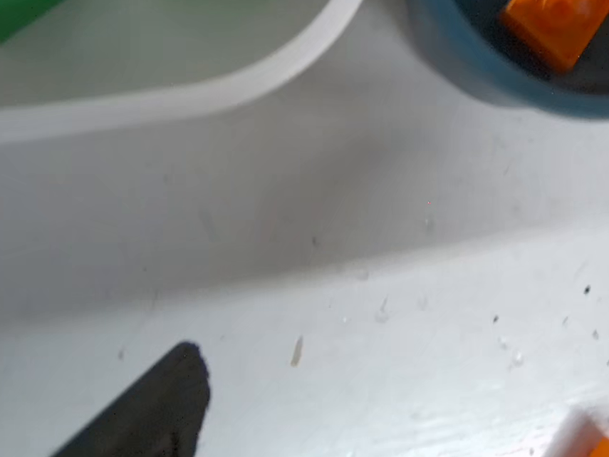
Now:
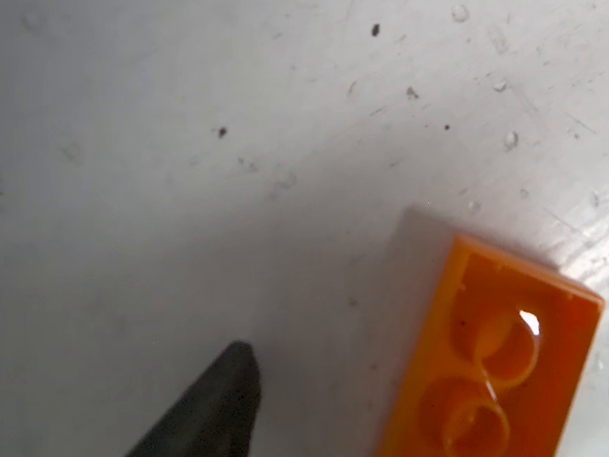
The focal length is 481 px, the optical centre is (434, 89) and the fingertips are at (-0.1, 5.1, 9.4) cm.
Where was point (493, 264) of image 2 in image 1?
out of view
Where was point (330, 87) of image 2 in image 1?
[556, 312]
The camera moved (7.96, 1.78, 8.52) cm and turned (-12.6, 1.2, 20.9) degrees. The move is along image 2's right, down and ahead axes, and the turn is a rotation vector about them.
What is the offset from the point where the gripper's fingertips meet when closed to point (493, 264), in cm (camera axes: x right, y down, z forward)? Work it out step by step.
Match in image 1: out of view, so can't triangulate
Depth: about 9.4 cm
Right of the camera: about 1.2 cm
Down from the camera: about 3.2 cm
Offset = (right, down, depth) - fingertips = (1.2, 3.2, 9.4) - (-0.1, 5.1, 9.4) = (1.3, -1.9, 0.0) cm
Would closing now pinch that exact spot? maybe
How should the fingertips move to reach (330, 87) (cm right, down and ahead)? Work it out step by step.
Match in image 1: (556, 312)
Lens distortion: small
Without the rotation = (556, 312) rotated by (12.6, -1.2, -20.9) degrees = (587, 144)
Parallax in x = 587 - 330 = 257 px
Pixels from centre = 587 - 434 = 153 px
Depth = (focal length * move right - pixels from centre * move ahead) / parallax = (481 * 7.96 - 153 * 8.52) / 257 = (3828.76 - 1303.56) / 257 = 2525.2 / 257 = 9.8 cm
Right of the camera = (x - centre x) * depth / focal length = (330 - 434) * 9.8 / 481 = -2.1 cm
Down from the camera = (y - centre y) * depth / focal length = (87 - 89) * 9.8 / 481 = 0.0 cm
Offset = (right, down, depth) - fingertips = (-2.1, 0.0, 9.8) - (-0.1, 5.1, 9.4) = (-2.0, -5.1, 0.4) cm
Would closing now pinch that exact spot? no
